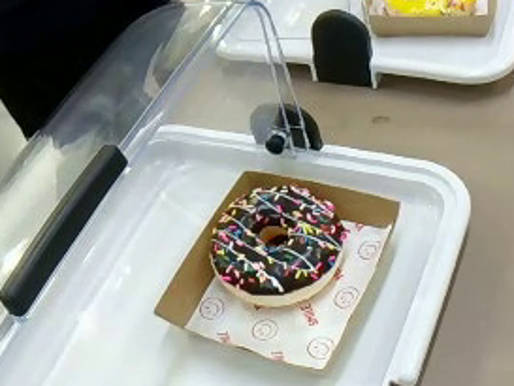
[INFO] width of the sprinkled donut at column 277, row 240 (meters): 0.088
